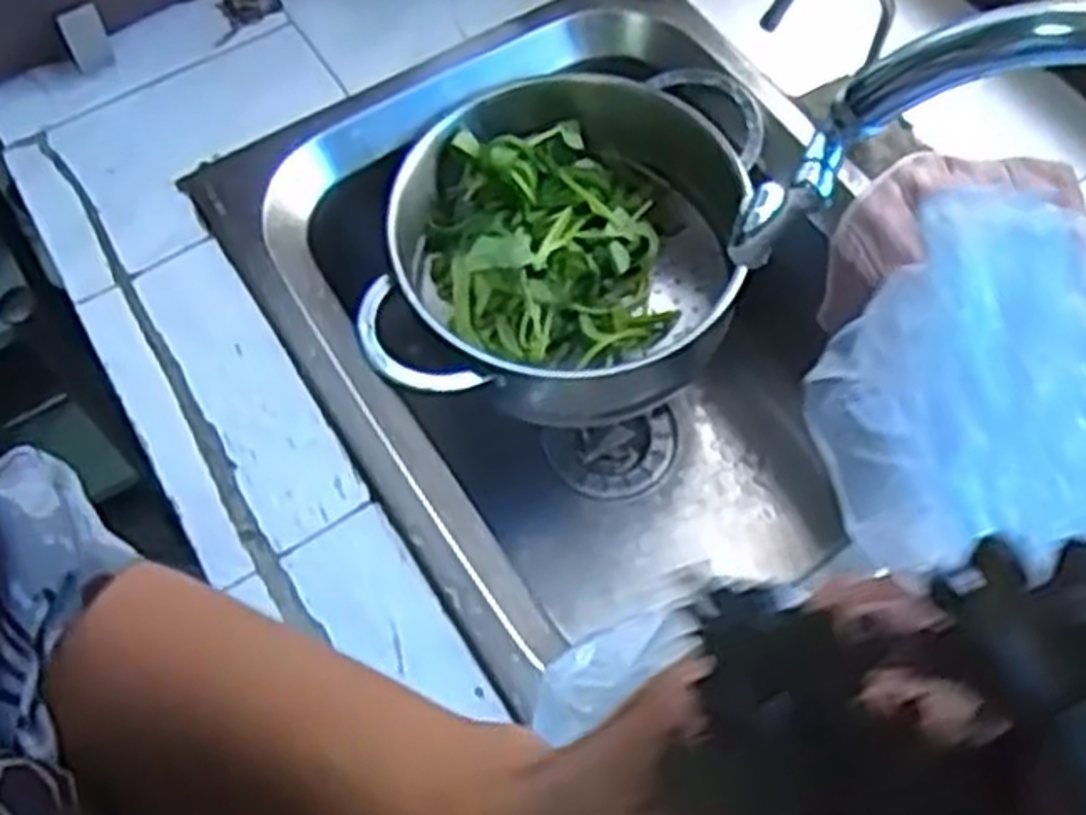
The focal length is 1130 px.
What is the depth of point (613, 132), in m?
0.782
